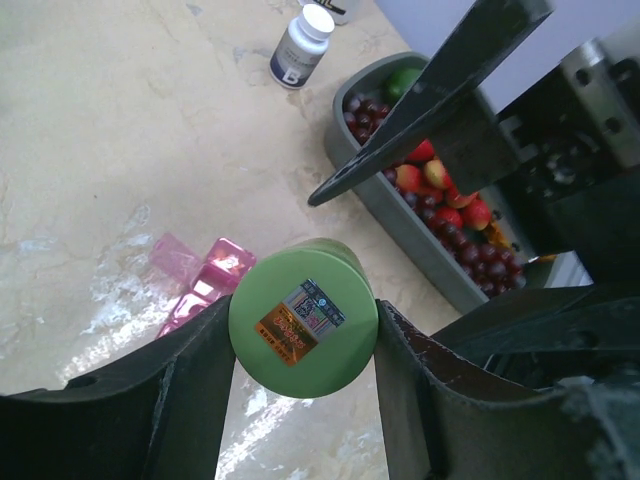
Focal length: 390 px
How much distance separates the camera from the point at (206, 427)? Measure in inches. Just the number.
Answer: 4.1
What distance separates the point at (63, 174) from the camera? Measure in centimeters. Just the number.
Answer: 31.8
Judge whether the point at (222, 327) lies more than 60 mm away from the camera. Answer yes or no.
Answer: yes
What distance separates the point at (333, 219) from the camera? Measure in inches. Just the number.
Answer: 17.3
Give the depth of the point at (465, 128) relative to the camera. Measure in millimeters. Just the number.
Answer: 186
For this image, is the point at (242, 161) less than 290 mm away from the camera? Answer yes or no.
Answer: no
